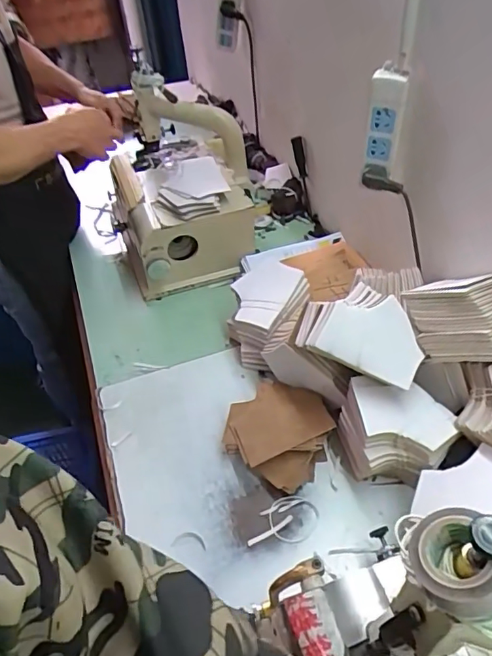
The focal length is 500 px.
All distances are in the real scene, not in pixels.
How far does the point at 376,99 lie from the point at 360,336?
32.6 centimetres

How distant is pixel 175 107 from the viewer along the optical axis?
3.058 feet

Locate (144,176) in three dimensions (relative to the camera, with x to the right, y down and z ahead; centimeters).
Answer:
(-20.6, -30.9, 102.1)

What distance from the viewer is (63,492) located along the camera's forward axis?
0.333 meters

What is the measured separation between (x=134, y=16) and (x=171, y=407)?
2246 millimetres

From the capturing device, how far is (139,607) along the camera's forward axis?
0.318 meters

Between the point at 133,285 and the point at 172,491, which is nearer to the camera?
the point at 172,491

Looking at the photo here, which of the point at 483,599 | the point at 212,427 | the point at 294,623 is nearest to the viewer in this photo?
the point at 483,599

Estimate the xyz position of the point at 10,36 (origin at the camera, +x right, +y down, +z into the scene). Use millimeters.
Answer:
(-412, -511, 877)

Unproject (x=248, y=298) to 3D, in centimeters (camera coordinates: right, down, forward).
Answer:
(0.4, -4.8, 80.9)

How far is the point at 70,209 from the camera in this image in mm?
1080

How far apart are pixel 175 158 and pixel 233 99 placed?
477 millimetres

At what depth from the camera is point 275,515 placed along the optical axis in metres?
0.652

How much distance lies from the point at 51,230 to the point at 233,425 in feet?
2.019

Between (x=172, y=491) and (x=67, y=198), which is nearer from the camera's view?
(x=172, y=491)

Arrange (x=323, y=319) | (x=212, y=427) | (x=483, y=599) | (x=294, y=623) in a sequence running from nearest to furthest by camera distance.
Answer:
(x=483, y=599), (x=294, y=623), (x=323, y=319), (x=212, y=427)

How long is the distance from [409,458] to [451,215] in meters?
0.327

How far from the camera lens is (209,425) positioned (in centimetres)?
75.1

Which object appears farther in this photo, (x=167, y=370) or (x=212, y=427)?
(x=167, y=370)

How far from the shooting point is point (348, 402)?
678 mm

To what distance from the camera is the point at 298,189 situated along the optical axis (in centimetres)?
111.3

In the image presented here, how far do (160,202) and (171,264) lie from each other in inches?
4.47

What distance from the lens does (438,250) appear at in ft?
2.334
